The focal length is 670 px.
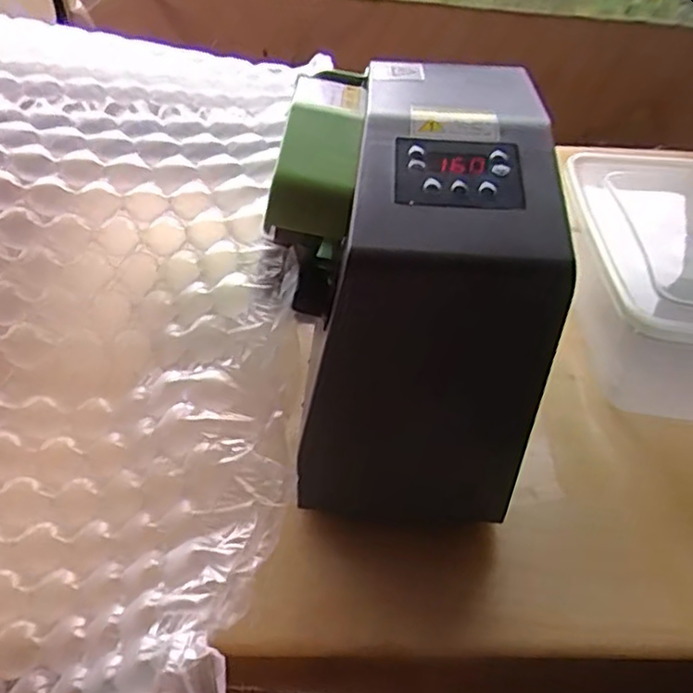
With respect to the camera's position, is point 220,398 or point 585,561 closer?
point 220,398

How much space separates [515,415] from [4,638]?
34.5cm

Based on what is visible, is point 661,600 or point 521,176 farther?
point 661,600

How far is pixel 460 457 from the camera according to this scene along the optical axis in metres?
0.49

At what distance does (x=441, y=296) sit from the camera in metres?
0.40

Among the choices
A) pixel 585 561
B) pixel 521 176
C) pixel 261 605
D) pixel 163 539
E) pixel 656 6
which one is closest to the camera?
pixel 163 539

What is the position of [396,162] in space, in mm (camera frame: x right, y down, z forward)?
(33, -123, 449)

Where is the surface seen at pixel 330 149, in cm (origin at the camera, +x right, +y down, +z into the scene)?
(-1.1, -13.2, 45.1)

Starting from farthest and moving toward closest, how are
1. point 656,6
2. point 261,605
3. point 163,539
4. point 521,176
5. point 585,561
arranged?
point 656,6 > point 585,561 > point 261,605 > point 521,176 > point 163,539

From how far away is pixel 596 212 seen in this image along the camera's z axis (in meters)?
0.86

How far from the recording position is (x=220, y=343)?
45.5 centimetres

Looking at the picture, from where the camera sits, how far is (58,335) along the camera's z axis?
19.42 inches

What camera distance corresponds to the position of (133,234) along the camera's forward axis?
51.5 centimetres

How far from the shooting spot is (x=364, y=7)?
1492 millimetres

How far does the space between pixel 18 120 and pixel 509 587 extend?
21.12 inches

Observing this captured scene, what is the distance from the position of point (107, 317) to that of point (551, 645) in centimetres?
40.2

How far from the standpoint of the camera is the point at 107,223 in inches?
20.22

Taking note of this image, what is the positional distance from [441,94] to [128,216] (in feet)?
0.85

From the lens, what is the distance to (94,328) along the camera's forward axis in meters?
0.50

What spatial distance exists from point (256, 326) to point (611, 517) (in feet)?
1.17

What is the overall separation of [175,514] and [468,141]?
0.31m

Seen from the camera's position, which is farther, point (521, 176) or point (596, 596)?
point (596, 596)

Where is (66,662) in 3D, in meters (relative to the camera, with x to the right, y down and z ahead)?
(-0.159, 0.179, 0.382)
